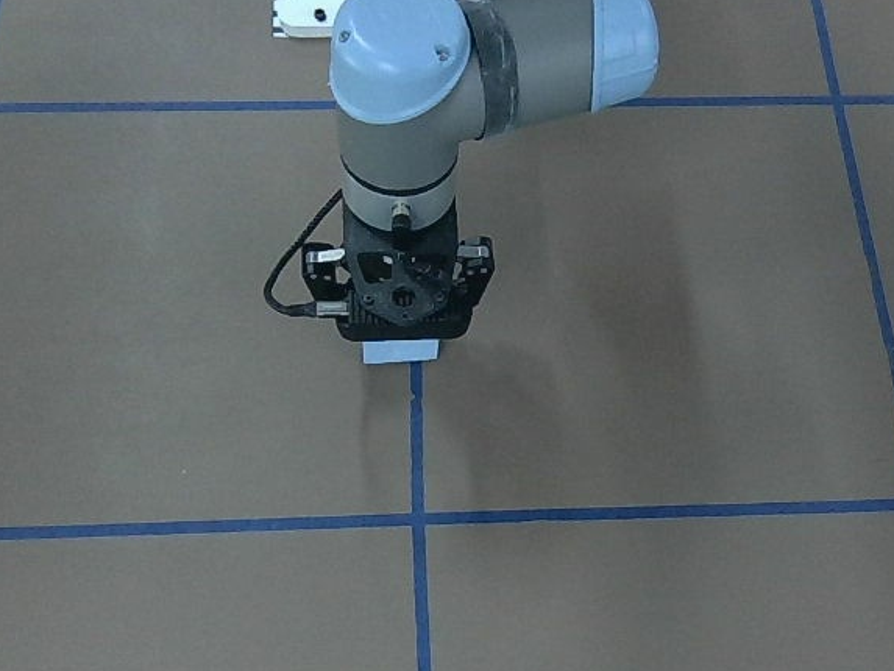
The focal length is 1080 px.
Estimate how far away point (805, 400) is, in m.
0.888
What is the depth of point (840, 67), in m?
1.039
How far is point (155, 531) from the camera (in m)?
0.818
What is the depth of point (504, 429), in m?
0.870
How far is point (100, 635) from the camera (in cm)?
78.6
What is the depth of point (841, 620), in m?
0.816
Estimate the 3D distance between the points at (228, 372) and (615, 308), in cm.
32.8
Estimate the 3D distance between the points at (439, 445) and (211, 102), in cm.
39.6
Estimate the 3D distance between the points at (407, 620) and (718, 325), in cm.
36.0
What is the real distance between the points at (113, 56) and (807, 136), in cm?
65.3
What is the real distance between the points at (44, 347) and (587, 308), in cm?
44.9
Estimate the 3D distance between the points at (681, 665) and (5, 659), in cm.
49.2
